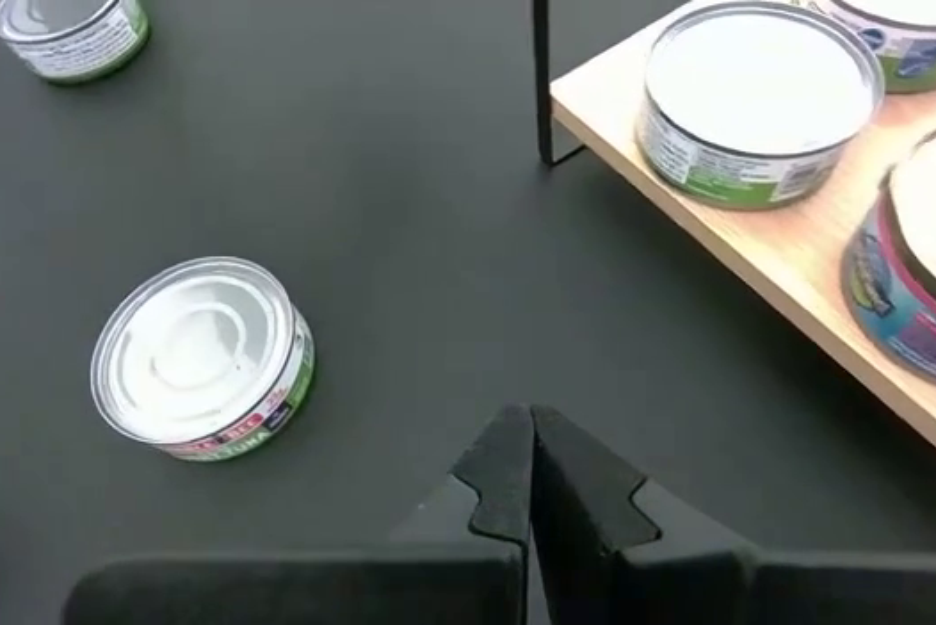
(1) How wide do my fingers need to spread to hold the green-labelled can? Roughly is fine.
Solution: 8 cm
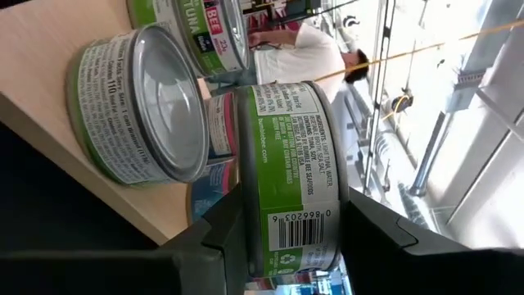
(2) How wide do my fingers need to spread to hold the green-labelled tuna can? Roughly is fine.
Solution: 3 cm
